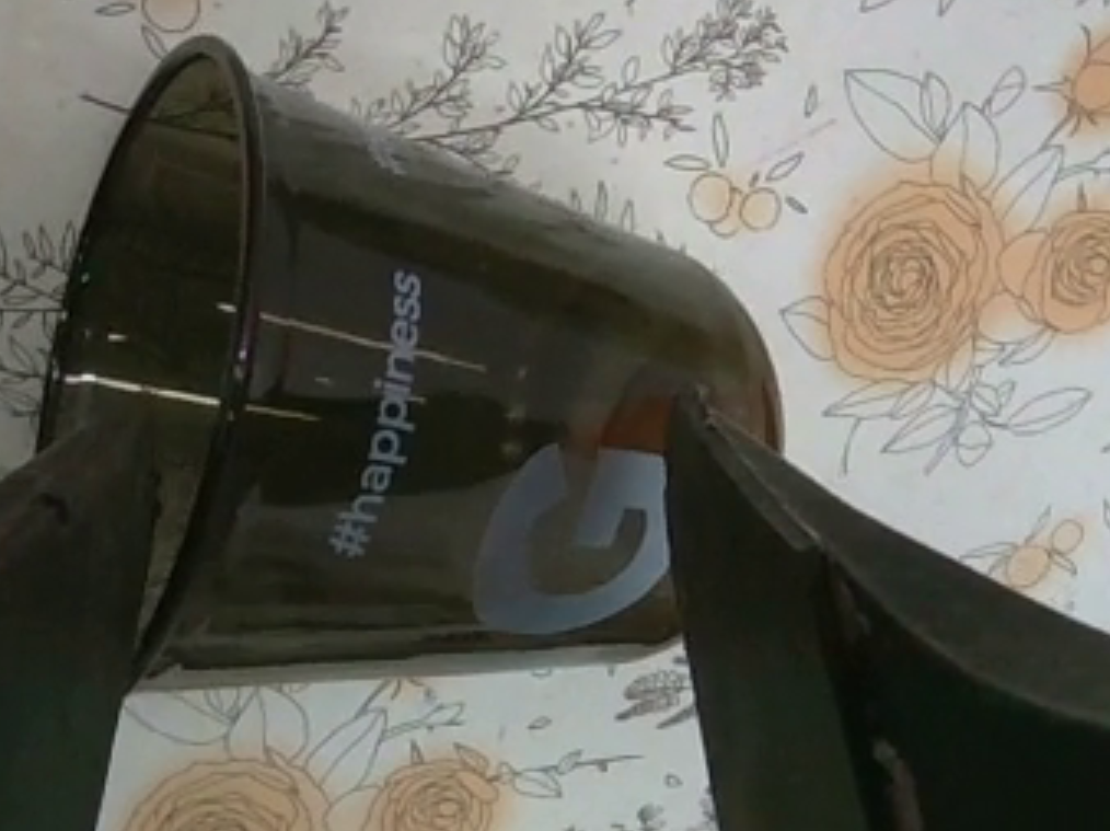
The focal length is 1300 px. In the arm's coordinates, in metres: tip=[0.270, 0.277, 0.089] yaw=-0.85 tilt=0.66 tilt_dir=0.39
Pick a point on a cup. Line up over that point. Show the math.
Cup: at (408, 372)
Spot straight below the gripper: (409, 439)
Offset right in the image ≈ -0.002 m
Offset up in the image ≈ 0.010 m
Image right, in the arm's axes = (cos(yaw), sin(yaw)) = (cos(-0.85), sin(-0.85)) = (0.660, -0.751)
Image up, in the arm's axes = (-sin(yaw), cos(yaw)) = (0.751, 0.660)
Move = offset right × image right + offset up × image up = -0.002 × (0.660, -0.751) + 0.010 × (0.751, 0.660) = (0.006, 0.008) m
Target = tip + move = (0.270, 0.277) + (0.006, 0.008) = (0.276, 0.285) m
Length of the move = √(0.006² + 0.008²) = 0.010 m
Already lined up (within 0.02 m)? 0.010 < 0.02, so yes
